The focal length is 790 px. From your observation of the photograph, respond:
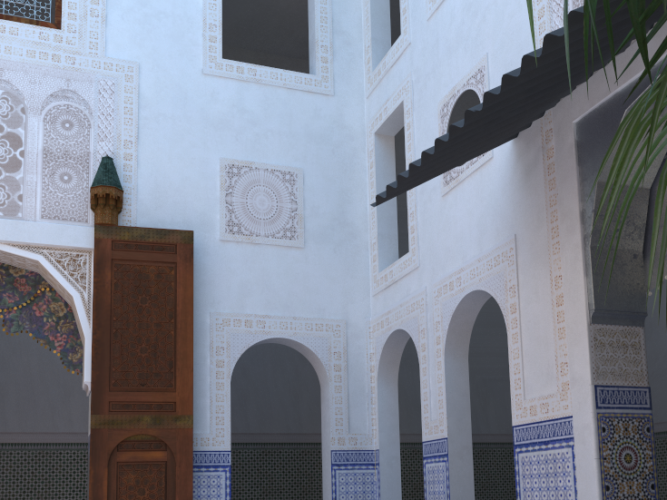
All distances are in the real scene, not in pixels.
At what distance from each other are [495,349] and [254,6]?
13.2 feet

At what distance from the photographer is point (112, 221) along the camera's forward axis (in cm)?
486

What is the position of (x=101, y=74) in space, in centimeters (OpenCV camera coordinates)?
(-143, -106, 521)

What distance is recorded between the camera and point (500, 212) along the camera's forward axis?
3892 mm

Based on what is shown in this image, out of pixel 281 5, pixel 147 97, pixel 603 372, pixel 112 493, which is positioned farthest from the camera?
pixel 281 5

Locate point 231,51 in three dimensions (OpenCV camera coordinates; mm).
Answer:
(-980, -1898, 8219)

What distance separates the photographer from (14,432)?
6490mm

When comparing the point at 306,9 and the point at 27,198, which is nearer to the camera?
the point at 27,198

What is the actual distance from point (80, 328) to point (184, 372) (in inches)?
27.1

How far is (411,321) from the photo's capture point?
4720 millimetres

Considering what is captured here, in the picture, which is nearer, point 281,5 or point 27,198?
point 27,198

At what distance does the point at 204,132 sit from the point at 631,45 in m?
2.97

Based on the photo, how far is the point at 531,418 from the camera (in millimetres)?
3424

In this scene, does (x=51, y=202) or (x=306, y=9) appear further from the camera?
(x=306, y=9)

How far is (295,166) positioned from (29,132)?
1.63 m

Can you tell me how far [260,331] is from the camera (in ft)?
16.6

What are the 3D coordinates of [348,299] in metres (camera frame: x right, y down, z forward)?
(0.10, 0.33, 5.33)

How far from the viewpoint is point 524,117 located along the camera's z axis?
3.42m

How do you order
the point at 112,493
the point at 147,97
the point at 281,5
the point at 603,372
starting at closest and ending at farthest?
the point at 603,372
the point at 112,493
the point at 147,97
the point at 281,5

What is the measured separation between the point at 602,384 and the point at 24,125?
3.66 meters

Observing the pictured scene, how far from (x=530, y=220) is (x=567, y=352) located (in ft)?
2.25

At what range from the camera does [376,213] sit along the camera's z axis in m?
5.42

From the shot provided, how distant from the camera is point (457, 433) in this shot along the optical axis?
13.7 ft
